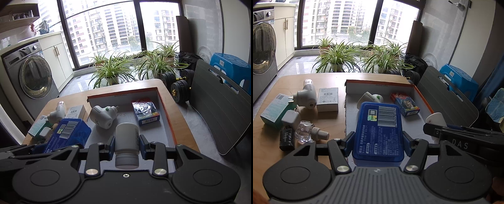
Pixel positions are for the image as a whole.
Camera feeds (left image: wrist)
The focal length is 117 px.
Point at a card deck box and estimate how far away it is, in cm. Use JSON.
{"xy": [145, 113], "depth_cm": 30.0}
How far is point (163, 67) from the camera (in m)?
1.09
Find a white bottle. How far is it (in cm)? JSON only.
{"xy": [127, 141], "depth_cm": 12.1}
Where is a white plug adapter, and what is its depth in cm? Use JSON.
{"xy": [102, 117], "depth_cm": 28.4}
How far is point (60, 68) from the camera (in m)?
1.49
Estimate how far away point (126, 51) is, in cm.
174.2
